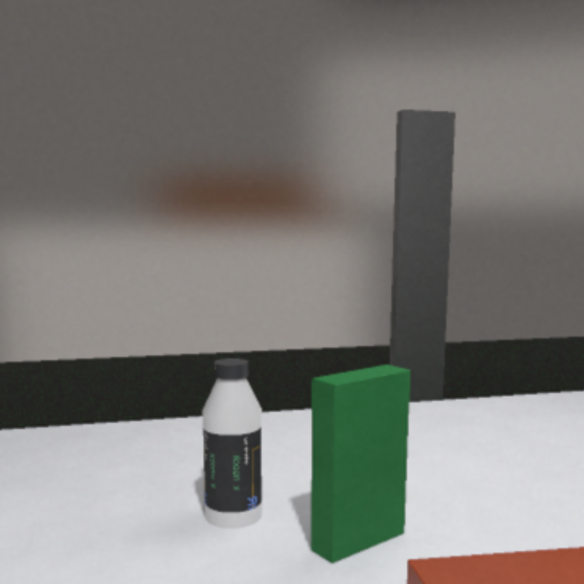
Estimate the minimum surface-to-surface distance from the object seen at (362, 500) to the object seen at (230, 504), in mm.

71 mm

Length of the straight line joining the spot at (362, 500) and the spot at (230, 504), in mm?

122 mm

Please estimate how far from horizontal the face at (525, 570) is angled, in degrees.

0 deg

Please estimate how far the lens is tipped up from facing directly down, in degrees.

84 deg

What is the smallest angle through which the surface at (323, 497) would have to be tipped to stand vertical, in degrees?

0 deg

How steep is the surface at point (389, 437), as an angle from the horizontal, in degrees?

90 deg

